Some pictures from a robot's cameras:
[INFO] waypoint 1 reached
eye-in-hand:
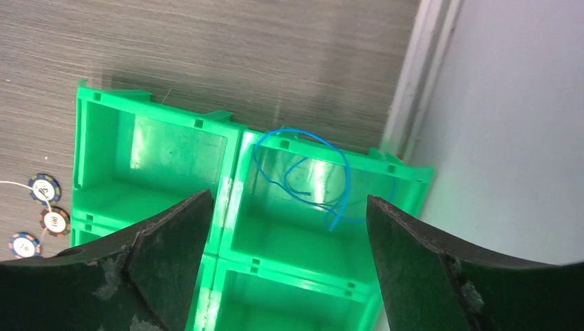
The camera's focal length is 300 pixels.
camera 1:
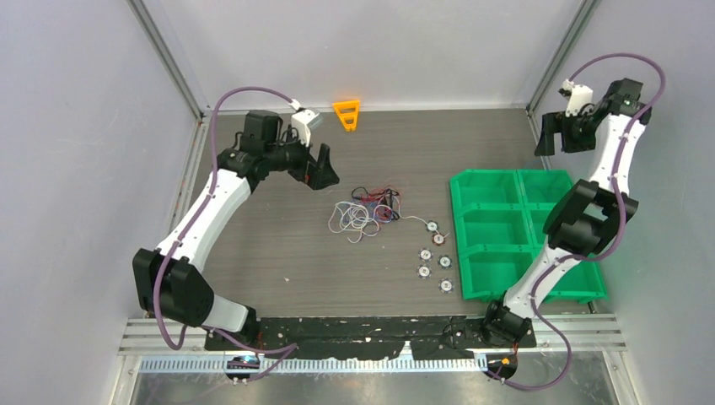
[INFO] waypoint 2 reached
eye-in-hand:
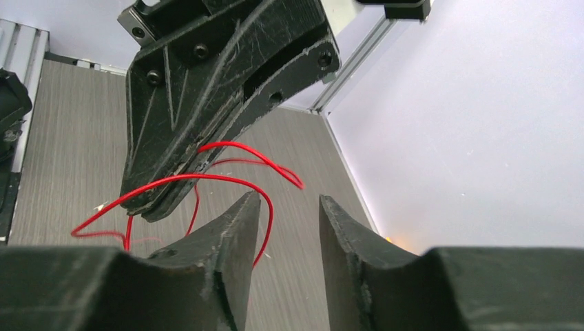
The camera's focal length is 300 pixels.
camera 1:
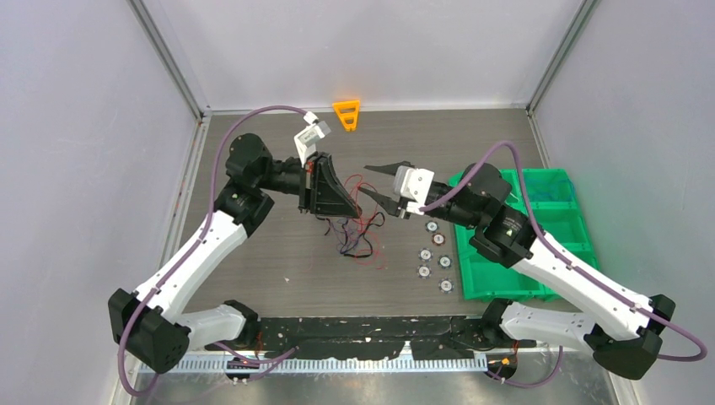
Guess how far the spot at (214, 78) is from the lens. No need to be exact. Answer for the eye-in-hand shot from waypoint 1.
About 0.31 meters
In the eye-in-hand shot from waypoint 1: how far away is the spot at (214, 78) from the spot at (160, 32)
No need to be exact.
About 0.07 meters
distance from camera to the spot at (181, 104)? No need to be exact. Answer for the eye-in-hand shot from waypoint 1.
About 0.32 meters
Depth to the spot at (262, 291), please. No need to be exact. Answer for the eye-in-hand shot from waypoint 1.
About 0.37 meters
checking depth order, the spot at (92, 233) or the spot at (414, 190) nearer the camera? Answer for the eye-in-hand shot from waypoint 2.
The spot at (92, 233)
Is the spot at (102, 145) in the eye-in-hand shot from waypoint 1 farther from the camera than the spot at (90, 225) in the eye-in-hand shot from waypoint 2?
No
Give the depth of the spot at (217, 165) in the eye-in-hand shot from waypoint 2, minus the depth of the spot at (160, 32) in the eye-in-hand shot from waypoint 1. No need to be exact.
0.33 meters
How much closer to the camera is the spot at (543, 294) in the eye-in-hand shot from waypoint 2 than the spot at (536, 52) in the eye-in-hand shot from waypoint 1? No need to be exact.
0.15 meters
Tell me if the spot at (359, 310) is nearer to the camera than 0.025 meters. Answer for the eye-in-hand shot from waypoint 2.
No
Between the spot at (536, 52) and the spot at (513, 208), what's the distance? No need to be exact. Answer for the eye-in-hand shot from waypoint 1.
About 0.10 meters
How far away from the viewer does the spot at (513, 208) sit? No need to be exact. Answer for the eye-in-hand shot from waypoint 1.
About 0.18 meters
